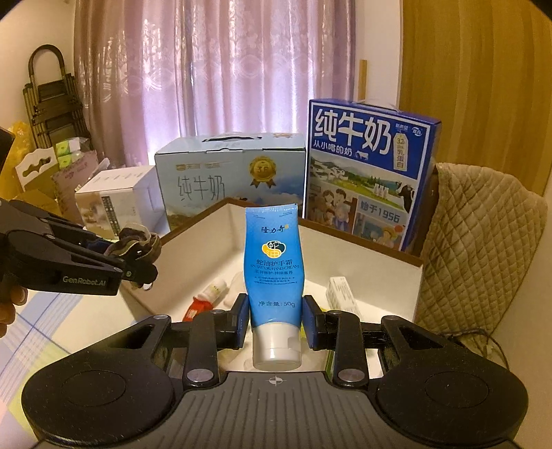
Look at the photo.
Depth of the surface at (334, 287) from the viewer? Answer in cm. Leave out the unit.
38
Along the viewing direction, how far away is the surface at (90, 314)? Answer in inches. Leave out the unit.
14
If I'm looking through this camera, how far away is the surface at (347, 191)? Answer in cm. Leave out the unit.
45
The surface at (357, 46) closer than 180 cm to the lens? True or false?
True.
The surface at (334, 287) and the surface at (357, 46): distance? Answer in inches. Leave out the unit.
44
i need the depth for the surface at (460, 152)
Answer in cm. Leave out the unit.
43
